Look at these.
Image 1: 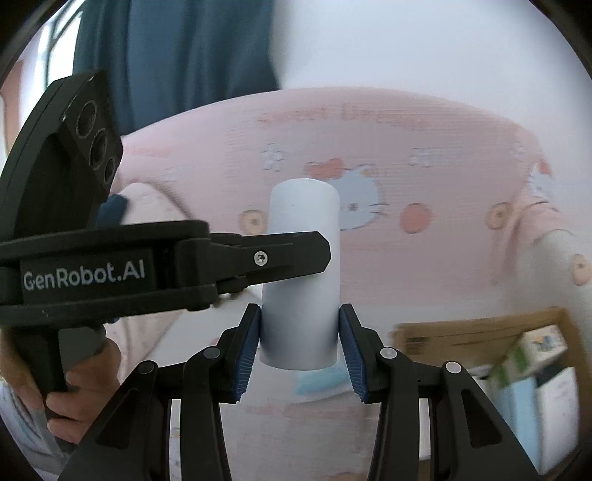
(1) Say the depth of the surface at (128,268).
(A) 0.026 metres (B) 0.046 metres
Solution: (B)
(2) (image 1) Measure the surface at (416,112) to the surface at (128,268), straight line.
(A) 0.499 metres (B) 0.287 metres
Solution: (A)
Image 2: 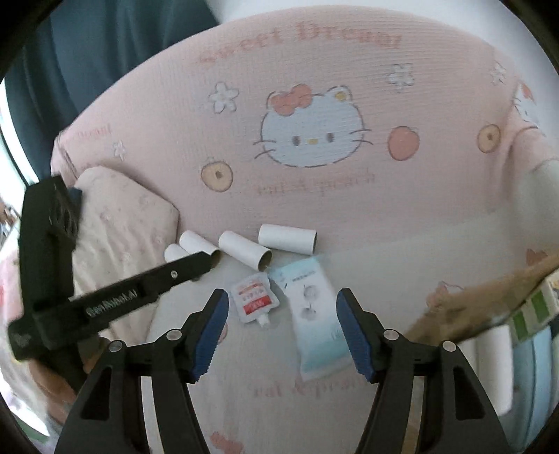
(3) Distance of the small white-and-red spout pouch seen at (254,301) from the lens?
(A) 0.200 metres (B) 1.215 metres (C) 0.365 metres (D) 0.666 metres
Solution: (C)
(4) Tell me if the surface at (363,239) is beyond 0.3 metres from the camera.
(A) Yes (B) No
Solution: (A)
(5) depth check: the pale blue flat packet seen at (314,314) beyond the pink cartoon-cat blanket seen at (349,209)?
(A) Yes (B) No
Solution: (B)
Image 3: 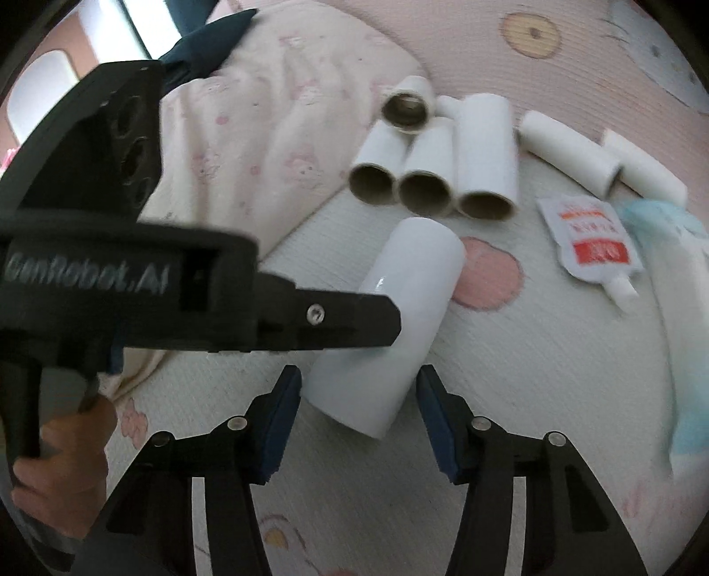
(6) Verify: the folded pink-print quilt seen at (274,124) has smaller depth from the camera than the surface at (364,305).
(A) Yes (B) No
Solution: (B)
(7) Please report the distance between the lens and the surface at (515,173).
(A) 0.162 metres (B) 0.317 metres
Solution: (A)
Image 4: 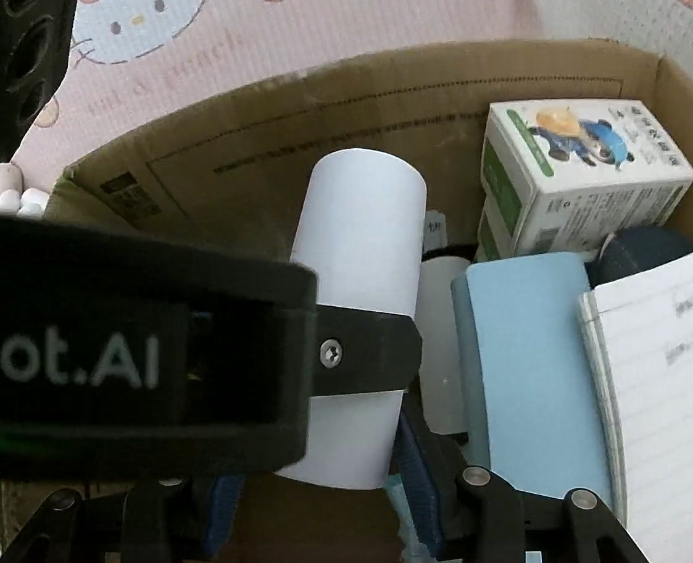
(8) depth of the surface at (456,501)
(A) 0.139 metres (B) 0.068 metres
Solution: (B)
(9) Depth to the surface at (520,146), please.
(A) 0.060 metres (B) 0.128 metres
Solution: (B)
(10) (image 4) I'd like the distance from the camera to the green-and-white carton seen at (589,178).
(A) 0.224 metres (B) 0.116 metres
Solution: (B)
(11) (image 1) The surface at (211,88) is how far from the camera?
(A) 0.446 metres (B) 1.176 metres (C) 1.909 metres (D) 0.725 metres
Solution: (A)
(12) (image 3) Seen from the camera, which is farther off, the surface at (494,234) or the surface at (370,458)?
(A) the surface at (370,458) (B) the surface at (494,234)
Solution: (B)
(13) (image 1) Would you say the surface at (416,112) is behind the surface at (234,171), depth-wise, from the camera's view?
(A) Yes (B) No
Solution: (B)
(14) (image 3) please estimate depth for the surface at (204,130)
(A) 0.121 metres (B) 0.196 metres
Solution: (B)
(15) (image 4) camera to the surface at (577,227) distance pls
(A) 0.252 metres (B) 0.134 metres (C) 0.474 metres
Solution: (B)
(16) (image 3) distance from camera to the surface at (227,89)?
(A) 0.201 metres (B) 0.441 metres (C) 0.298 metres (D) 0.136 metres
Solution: (A)
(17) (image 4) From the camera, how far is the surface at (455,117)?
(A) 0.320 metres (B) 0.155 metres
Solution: (B)
